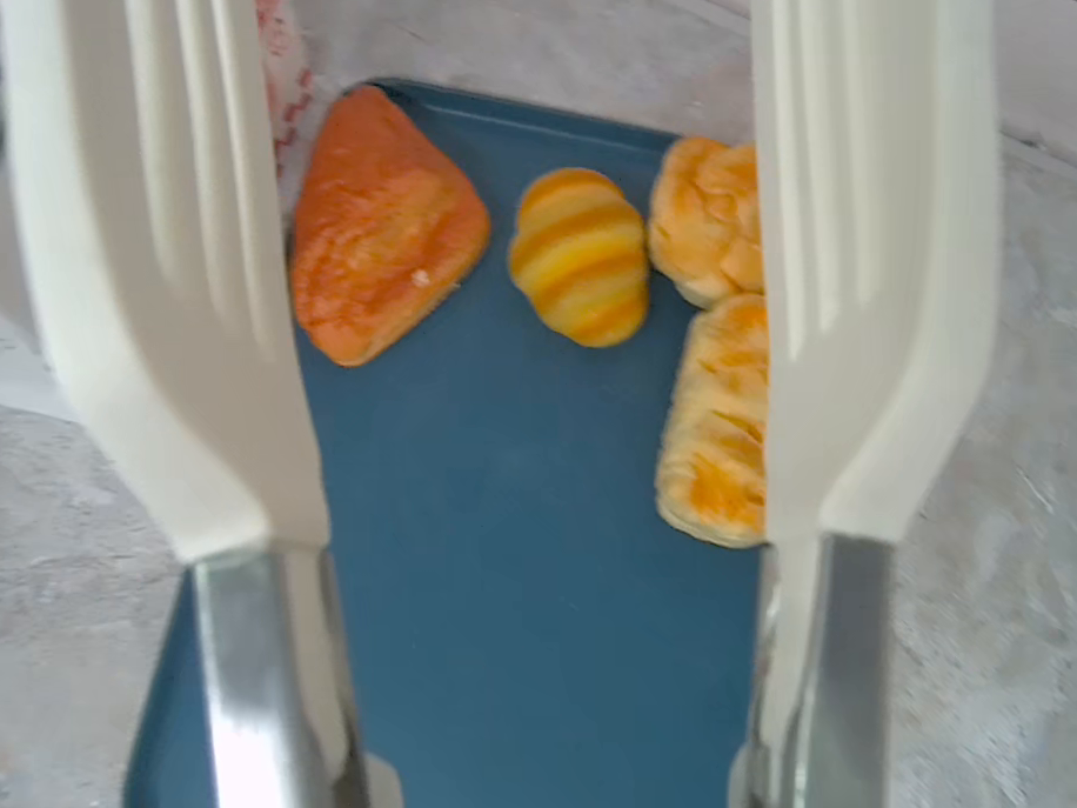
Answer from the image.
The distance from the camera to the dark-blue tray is 36.5 centimetres.
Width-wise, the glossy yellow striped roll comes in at 6.8 centimetres.
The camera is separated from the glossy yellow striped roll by 37.6 centimetres.
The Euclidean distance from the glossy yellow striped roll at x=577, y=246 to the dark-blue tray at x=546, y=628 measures 16.7 centimetres.
